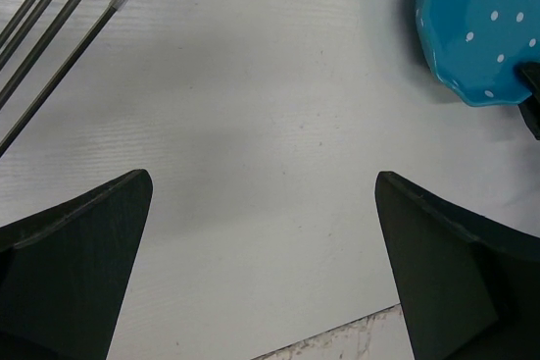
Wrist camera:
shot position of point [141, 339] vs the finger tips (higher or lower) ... lower
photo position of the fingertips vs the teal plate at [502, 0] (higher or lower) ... lower
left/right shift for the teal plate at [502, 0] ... 195 mm right
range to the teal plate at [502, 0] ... 321 mm
